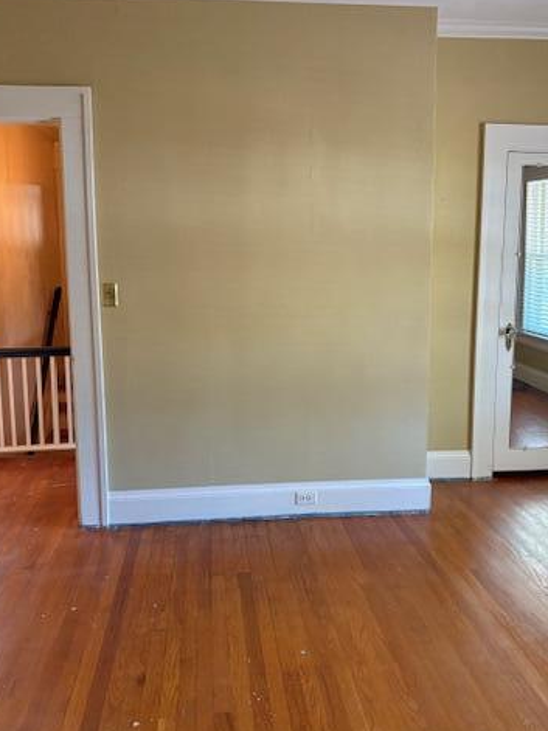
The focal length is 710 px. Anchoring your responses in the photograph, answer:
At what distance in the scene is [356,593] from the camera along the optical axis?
3.12m

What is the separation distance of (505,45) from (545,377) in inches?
81.3

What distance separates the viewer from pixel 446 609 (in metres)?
2.97

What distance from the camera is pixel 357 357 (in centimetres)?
393

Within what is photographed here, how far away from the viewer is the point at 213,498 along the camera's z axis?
3.93m

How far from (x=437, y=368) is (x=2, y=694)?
119 inches

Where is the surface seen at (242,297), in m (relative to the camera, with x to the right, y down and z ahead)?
(-0.16, -0.37, 3.82)

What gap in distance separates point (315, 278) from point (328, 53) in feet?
3.79

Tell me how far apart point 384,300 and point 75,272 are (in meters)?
1.64

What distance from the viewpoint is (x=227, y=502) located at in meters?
3.93

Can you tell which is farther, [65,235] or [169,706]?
[65,235]

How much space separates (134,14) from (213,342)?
168 centimetres

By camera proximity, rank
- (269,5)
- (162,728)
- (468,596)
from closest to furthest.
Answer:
(162,728), (468,596), (269,5)

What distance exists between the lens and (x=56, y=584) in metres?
3.26

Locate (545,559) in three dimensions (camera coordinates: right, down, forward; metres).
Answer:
(1.33, 0.95, 3.43)

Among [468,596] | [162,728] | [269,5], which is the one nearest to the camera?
[162,728]

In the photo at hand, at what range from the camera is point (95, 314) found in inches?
147

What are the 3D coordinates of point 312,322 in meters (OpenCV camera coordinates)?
(0.21, -0.24, 3.88)

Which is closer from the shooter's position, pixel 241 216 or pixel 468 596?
pixel 468 596

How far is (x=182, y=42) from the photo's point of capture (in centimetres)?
362

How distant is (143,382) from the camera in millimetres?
3823

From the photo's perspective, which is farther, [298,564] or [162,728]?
[298,564]

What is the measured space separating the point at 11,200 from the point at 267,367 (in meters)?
3.84
